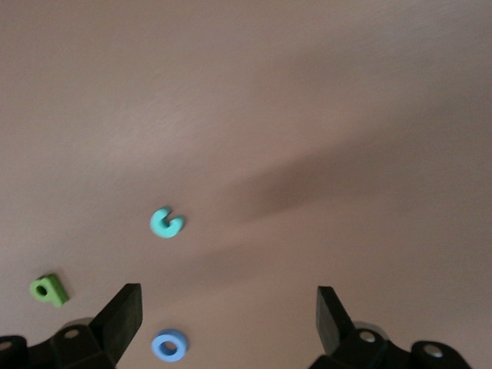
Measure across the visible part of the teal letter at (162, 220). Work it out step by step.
Actual size: about 2.7 cm
Edges: (153, 214), (178, 232)
Size in the image = sqrt((178 - 153)^2 + (232 - 214)^2) = 31 px
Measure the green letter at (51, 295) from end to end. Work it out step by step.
Actual size: about 3.4 cm
Edges: (40, 277), (58, 307)
Size in the image = sqrt((58 - 40)^2 + (307 - 277)^2) = 35 px
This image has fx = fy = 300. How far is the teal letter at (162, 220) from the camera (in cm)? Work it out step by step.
Distance from the camera = focal length * actual size / size in the image = 300 * 2.7 / 31 = 26.1 cm
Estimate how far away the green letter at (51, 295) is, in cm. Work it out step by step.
Distance from the camera = focal length * actual size / size in the image = 300 * 3.4 / 35 = 29.1 cm
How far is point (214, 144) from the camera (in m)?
0.243
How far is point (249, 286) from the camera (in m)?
0.275
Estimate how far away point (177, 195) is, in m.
0.257
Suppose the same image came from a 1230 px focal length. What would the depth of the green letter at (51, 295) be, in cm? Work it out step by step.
Distance from the camera = focal length * actual size / size in the image = 1230 * 3.4 / 35 = 119.5 cm
